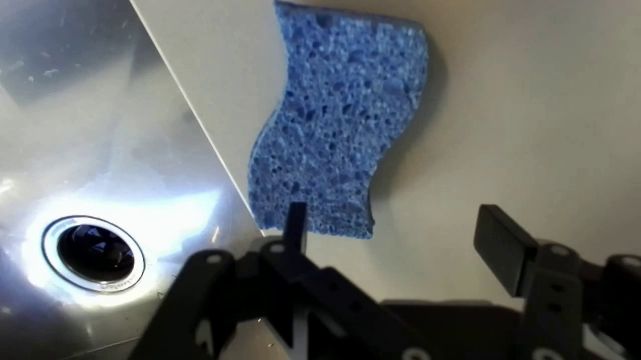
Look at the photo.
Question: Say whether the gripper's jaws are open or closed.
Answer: Open

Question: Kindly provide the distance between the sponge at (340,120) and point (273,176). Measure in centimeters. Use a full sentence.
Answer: The real-world distance between the sponge at (340,120) and point (273,176) is approximately 4.3 cm.

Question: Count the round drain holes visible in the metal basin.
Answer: One

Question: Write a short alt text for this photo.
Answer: A wavy blue sponge lies on a pale countertop beside a metal sink, with a black gripper in the foreground.

